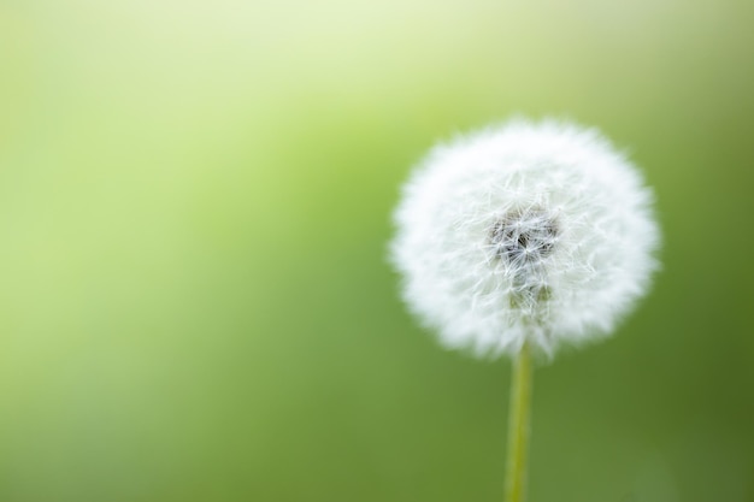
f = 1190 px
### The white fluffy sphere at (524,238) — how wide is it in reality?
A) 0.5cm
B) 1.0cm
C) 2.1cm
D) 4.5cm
D

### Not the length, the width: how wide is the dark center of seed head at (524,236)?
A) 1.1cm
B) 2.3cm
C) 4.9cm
A

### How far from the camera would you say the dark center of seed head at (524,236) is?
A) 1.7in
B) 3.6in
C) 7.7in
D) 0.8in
C

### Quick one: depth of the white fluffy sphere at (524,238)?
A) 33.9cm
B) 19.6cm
B

